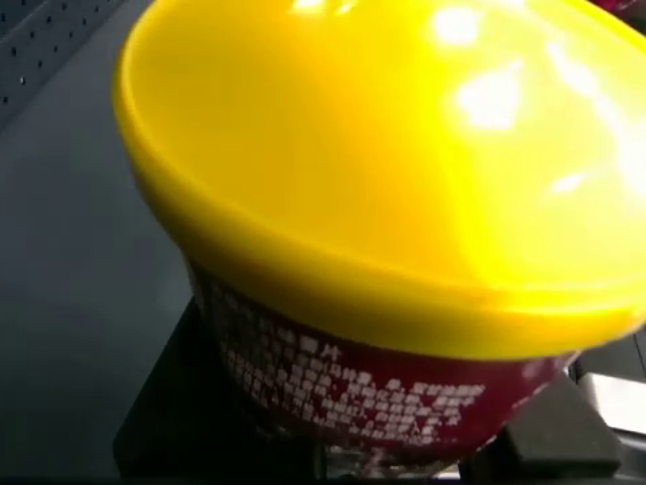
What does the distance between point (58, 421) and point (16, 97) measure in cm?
26.4

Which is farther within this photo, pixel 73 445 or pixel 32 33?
pixel 32 33

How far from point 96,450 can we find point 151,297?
85mm

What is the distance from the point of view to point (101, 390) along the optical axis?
0.716 ft

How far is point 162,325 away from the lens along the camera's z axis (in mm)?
246

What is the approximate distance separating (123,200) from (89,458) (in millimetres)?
166

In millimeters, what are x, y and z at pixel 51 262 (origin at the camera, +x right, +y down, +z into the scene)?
(-164, 12, 259)

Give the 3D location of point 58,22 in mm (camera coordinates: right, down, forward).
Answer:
(-230, -192, 376)

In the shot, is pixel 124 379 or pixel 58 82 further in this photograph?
pixel 58 82

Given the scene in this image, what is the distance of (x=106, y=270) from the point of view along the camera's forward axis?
261mm

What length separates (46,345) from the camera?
8.90 inches

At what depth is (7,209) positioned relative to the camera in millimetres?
279

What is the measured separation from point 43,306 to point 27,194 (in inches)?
3.72

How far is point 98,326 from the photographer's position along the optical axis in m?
0.24

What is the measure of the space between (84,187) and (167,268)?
0.308 feet

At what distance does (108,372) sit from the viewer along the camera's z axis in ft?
0.73

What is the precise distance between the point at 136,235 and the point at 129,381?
0.10m

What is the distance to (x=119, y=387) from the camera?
0.725 ft

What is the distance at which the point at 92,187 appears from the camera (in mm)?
301

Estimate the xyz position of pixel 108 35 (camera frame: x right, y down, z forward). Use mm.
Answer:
(-215, -207, 435)
